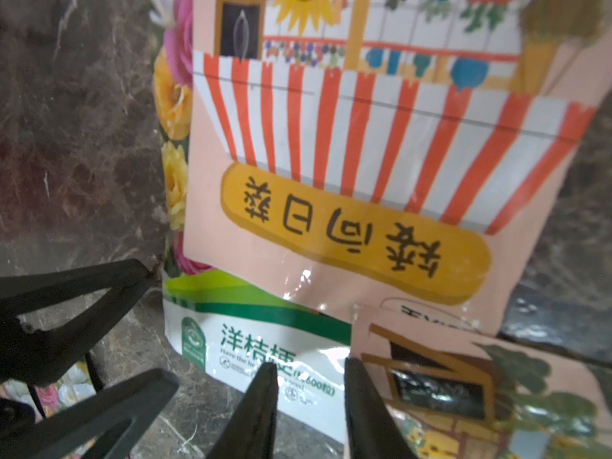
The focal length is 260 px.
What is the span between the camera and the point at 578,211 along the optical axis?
6.2 centimetres

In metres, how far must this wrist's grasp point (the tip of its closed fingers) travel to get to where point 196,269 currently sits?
0.064

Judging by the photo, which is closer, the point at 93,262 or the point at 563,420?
the point at 563,420

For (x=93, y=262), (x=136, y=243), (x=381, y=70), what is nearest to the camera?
(x=381, y=70)

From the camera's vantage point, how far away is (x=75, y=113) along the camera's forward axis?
13.3 cm

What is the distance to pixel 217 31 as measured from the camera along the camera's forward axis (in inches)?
3.39

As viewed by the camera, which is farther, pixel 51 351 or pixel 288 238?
pixel 51 351

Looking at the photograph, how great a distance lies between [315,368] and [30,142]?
0.204m

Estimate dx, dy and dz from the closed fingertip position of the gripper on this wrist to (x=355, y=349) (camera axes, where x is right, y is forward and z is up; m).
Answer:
(0.016, -0.004, 0.010)

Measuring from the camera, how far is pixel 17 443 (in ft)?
0.232

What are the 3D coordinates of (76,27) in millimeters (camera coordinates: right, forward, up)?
(-106, 119, 87)

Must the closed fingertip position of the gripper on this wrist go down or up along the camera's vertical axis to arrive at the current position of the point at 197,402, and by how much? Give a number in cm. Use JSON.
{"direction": "down", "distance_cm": 3.8}

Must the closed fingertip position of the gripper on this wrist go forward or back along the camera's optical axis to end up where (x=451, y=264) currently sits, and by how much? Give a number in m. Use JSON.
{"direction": "back", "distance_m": 0.023}

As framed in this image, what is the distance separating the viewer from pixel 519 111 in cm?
6.0

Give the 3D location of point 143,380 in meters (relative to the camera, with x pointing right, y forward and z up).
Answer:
(-0.055, 0.088, -0.048)

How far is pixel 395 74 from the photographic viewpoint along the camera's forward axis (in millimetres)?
67

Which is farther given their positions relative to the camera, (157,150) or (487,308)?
(157,150)

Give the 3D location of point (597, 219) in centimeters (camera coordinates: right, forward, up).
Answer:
(7.0, 6.0, 0.2)

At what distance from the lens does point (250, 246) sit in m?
0.099

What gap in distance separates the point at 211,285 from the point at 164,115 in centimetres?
6.8

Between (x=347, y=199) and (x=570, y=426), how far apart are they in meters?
0.086

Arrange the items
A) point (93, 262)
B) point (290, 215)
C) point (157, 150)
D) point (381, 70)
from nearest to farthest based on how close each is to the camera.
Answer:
point (381, 70), point (290, 215), point (157, 150), point (93, 262)

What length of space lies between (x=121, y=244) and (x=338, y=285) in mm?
123

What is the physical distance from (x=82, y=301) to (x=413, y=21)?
0.737ft

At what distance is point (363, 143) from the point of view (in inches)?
2.92

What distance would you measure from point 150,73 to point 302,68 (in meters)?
0.072

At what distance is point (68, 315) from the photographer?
7.24 inches
